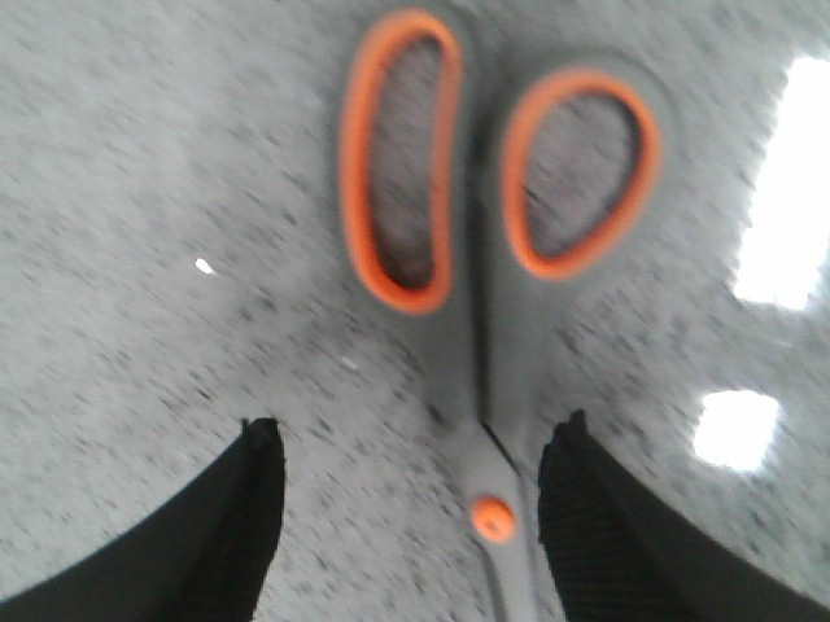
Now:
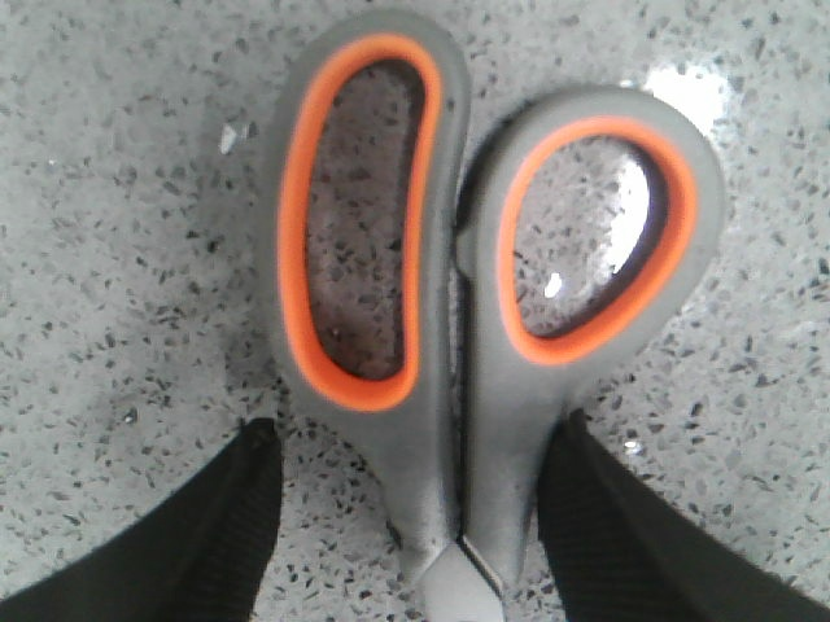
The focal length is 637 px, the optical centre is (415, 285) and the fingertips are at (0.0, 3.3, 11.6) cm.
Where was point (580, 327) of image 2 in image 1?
[575, 248]
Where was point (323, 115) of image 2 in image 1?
[378, 80]
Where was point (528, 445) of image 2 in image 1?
[535, 346]
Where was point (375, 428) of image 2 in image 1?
[417, 329]
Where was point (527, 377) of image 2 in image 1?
[534, 291]
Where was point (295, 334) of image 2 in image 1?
[357, 252]
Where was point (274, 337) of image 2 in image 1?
[343, 255]
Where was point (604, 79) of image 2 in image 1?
[592, 44]
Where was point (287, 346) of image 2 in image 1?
[352, 261]
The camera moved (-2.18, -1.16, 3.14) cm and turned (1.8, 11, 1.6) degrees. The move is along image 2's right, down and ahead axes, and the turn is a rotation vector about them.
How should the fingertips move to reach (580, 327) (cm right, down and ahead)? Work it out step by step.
In image 1: (575, 248)
Lens distortion: small
With the camera's turn undone = (575, 248) rotated by (-1.8, -11, -1.6) degrees = (449, 266)
Parallax in x = 449 − 580 = -131 px
Pixels from centre = 449 − 415 = 34 px
Depth = (focal length × move right − pixels from centre × move ahead) / parallax = (637 × (-2.18) − 34 × 3.14) / (-131) = (-1388.66 − 106.76) / (-131) = -1495.42 / (-131) = 11.4 cm
Right of the camera = (x − centre x) × depth / focal length = (580 − 415) × 11.4 / 637 = 3.0 cm
Down from the camera = (y − centre y) × depth / focal length = (327 − 285) × 11.4 / 637 = 0.8 cm
Offset = (right, down, depth) − fingertips = (3.0, 0.8, 11.4) − (0.0, 3.3, 11.6) = (3.0, -2.5, -0.2) cm
Between the fingers? no
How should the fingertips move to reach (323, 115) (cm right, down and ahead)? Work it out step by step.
In image 1: (378, 80)
Lens distortion: small
With the camera's turn undone = (378, 80) rotated by (-1.8, -11, -1.6) degrees = (248, 99)
Parallax in x = 248 − 323 = -75 px
Pixels from centre = 248 − 415 = -167 px
Depth = (focal length × move right − pixels from centre × move ahead) / parallax = (637 × (-2.18) − (-167) × 3.14) / (-75) = (-1388.66 − (-524.38)) / (-75) = -864.28 / (-75) = 11.5 cm
Right of the camera = (x − centre x) × depth / focal length = (323 − 415) × 11.5 / 637 = -1.7 cm
Down from the camera = (y − centre y) × depth / focal length = (115 − 285) × 11.5 / 637 = -3.1 cm
Offset = (right, down, depth) − fingertips = (-1.7, -3.1, 11.5) − (0.0, 3.3, 11.6) = (-1.7, -6.4, -0.1) cm
Between the fingers? no
